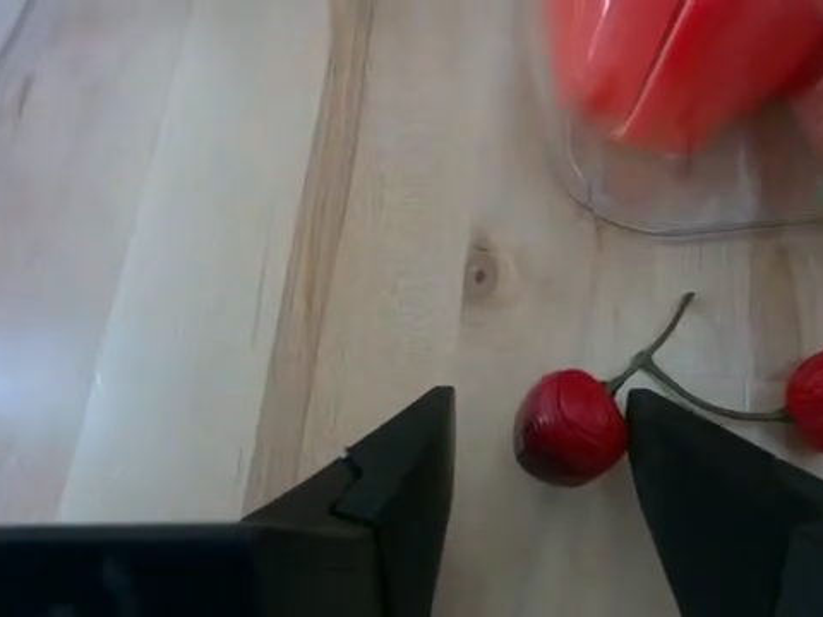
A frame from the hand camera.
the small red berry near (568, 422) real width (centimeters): 2.2
